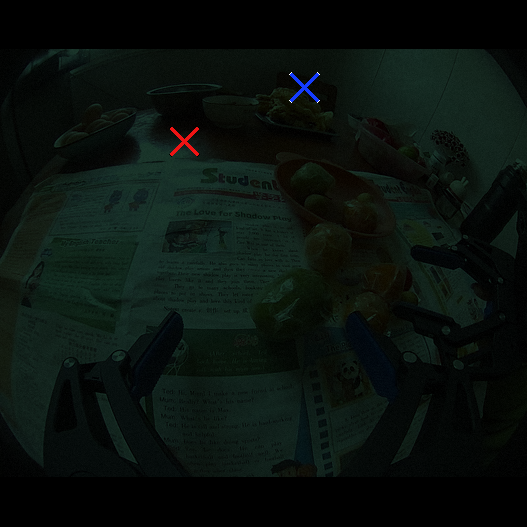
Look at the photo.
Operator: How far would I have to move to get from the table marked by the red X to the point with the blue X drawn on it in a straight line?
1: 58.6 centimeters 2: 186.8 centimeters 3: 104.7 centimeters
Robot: 3
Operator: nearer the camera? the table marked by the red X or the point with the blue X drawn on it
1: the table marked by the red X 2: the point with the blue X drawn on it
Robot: 1
